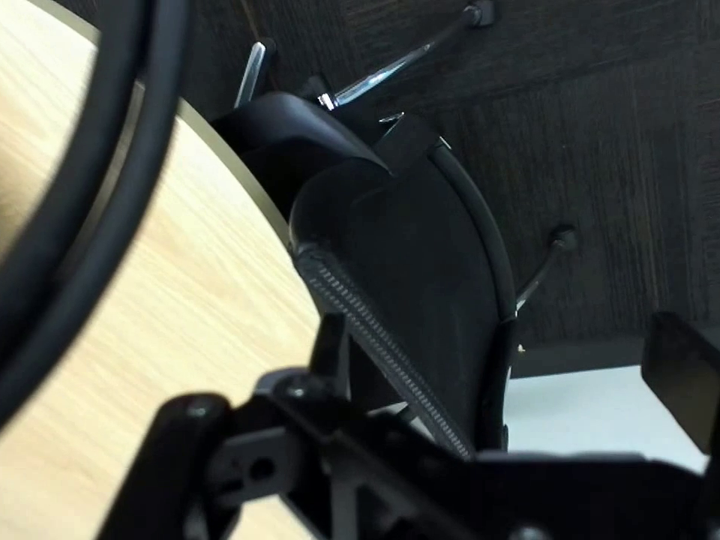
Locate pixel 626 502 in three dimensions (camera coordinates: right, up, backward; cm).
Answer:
(4.2, -3.6, -8.4)

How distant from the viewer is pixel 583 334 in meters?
1.324

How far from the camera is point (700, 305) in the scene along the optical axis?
1228 millimetres

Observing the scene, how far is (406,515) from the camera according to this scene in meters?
0.080

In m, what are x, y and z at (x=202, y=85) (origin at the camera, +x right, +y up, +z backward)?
(-0.348, 0.410, -1.244)

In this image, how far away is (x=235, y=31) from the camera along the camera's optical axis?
1.170 meters

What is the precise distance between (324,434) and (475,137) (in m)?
1.135

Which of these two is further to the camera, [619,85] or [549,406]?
[549,406]

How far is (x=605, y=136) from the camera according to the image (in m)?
1.101

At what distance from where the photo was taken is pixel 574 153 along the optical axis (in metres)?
1.130

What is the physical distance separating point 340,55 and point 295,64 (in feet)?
0.333

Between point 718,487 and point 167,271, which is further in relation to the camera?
point 167,271

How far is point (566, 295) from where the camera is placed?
4.232 feet

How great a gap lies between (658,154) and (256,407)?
1.193 m

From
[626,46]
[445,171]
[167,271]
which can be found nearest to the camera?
[167,271]

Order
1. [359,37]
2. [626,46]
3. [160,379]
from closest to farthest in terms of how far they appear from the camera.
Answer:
[160,379], [626,46], [359,37]

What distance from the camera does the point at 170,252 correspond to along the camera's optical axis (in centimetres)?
53.2

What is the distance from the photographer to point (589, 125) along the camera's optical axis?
1.097 meters

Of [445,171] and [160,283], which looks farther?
[445,171]

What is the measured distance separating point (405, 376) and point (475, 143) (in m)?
0.965

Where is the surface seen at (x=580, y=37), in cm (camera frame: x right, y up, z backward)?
(41.9, 44.0, -102.4)

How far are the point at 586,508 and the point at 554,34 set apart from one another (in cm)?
111.8

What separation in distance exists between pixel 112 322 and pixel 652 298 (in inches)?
45.09
